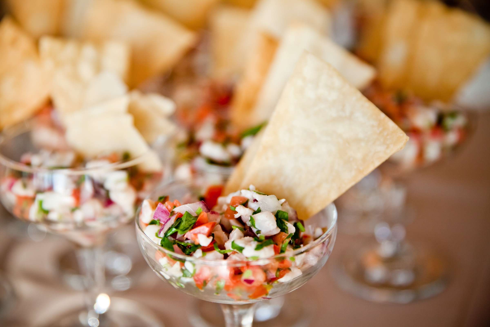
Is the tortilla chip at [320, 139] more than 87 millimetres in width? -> no
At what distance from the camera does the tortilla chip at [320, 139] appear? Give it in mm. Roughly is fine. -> 276 millimetres
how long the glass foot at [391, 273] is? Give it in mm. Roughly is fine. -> 72 millimetres
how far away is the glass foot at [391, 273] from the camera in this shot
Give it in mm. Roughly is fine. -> 424 millimetres
